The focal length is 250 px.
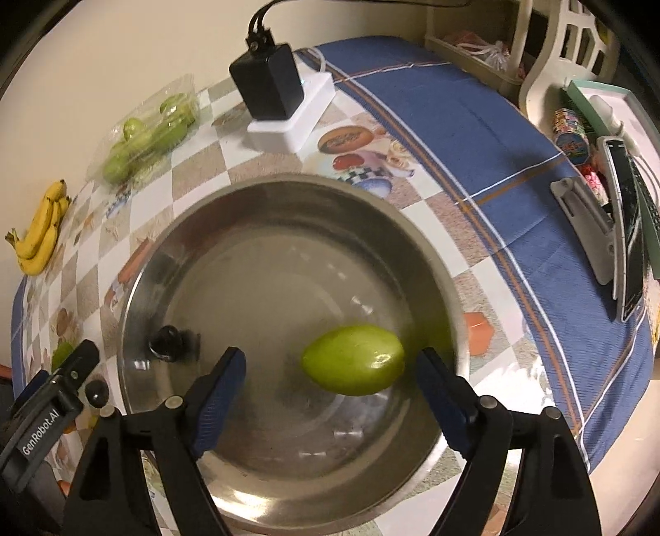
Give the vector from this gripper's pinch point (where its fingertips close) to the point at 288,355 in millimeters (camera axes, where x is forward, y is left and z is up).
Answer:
(23, 26, -9)

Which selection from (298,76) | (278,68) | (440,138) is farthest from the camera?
(440,138)

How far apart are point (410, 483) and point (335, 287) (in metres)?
0.125

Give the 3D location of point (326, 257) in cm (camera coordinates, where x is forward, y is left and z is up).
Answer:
(16.7, 0.1, 1.7)

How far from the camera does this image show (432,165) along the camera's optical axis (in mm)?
180

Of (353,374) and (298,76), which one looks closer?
(353,374)

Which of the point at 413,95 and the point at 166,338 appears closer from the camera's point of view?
the point at 166,338

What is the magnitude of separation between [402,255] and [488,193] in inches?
4.21

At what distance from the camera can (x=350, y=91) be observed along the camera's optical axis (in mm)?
227

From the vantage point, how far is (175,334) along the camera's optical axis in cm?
15.3

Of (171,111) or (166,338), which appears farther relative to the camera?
(171,111)

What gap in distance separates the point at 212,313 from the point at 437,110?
0.286 meters

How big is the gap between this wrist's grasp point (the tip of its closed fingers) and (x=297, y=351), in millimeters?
32

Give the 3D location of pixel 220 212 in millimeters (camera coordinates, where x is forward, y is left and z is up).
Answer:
(166, 78, 51)

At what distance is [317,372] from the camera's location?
121mm

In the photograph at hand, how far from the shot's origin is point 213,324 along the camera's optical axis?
0.542ft

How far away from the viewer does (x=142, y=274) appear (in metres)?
0.153

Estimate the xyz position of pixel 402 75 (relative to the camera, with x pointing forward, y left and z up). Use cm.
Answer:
(23.1, -9.4, 26.6)

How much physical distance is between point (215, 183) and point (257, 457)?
0.754ft

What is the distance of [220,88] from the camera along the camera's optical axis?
0.278 meters

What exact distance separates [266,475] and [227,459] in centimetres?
3.0

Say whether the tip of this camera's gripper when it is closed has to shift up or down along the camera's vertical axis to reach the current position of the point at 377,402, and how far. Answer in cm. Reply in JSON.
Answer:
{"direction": "down", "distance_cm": 3.4}

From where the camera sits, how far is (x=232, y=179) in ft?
0.675

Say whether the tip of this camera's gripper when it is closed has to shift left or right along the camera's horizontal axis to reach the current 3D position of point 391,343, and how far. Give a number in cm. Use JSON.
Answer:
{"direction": "right", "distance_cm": 2.9}

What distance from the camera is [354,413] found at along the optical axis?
0.448 feet

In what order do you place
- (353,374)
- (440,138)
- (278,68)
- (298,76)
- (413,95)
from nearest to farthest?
(353,374)
(278,68)
(298,76)
(440,138)
(413,95)

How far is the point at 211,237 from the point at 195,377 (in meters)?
0.104
